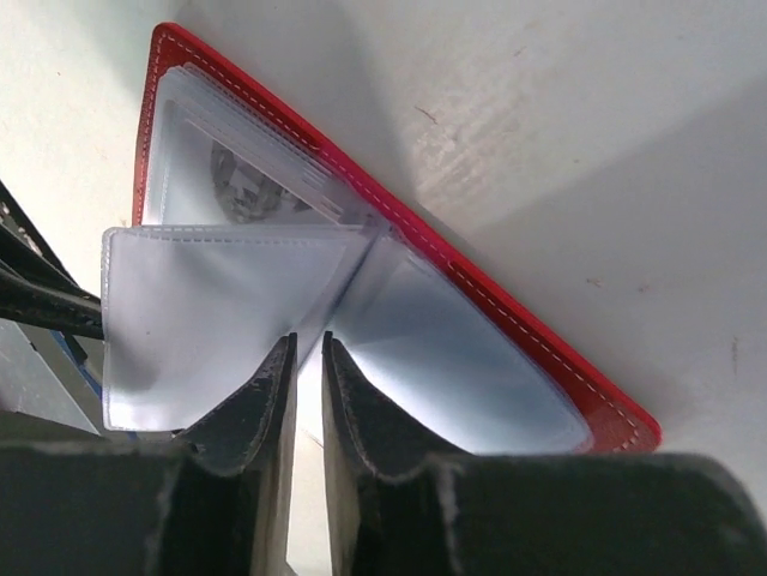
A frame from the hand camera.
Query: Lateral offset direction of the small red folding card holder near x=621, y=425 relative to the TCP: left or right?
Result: right
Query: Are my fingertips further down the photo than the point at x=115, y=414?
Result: no
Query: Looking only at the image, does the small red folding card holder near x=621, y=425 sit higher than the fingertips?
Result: no
